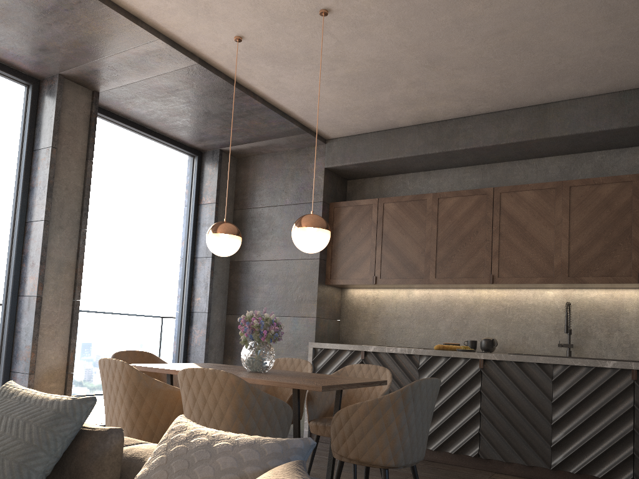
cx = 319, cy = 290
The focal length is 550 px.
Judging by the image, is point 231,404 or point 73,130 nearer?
point 231,404

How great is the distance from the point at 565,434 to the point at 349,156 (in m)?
3.21

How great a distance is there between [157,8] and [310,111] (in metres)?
1.79

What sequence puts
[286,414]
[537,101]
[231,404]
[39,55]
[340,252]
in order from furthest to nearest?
[340,252] > [537,101] > [39,55] > [286,414] > [231,404]

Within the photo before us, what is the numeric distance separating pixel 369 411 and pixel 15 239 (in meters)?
3.34

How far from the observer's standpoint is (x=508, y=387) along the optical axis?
4453 mm

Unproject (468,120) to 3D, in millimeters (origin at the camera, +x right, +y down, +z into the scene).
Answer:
(1333, -1523, 4937)

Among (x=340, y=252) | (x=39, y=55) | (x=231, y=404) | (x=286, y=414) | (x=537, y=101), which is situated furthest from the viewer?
(x=340, y=252)

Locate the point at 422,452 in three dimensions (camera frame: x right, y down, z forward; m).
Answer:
(0.53, 0.84, 2.85)

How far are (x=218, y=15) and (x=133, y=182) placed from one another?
231 cm

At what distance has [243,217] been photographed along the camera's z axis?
6212mm

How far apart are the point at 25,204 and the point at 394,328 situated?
11.6 ft

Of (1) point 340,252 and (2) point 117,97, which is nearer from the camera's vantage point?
(2) point 117,97

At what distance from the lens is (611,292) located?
463 cm

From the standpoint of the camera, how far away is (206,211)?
606cm

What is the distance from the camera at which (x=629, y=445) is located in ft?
13.0

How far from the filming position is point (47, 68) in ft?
14.3

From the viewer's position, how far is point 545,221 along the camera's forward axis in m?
4.64

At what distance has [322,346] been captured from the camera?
5363 millimetres

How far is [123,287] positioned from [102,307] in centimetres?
29

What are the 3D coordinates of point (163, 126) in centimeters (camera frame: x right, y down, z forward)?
(-156, -163, 549)

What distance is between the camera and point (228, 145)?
19.4 ft

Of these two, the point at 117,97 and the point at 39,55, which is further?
the point at 117,97
